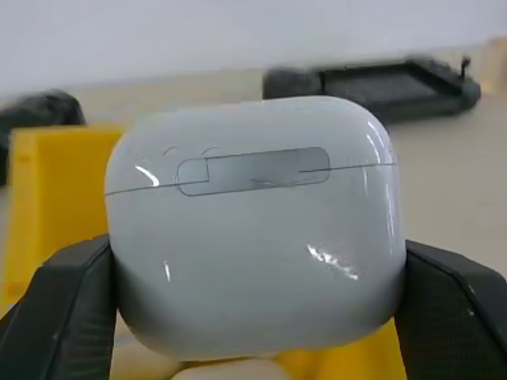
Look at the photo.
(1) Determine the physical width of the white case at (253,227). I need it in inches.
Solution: 2.0
